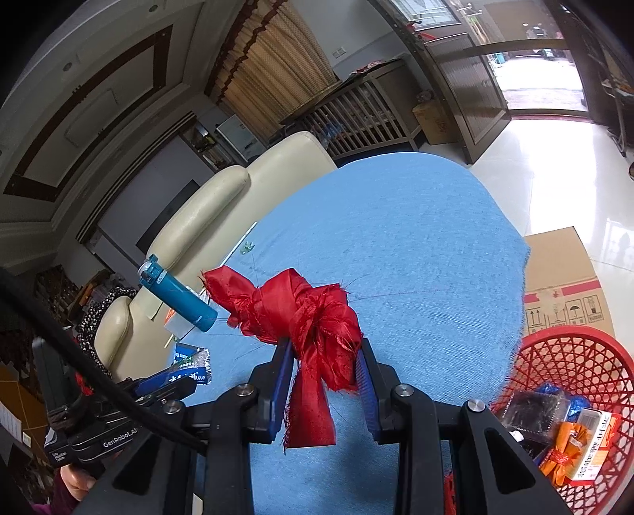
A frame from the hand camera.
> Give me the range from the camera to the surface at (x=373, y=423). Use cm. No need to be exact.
7
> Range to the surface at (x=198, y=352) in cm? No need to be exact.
23
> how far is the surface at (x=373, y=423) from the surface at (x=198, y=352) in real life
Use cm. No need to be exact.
22
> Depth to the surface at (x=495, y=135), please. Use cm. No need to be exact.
130
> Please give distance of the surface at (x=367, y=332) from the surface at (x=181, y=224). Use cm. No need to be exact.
79
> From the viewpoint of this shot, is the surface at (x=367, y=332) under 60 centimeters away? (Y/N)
Y.
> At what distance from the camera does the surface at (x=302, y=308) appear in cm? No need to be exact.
12
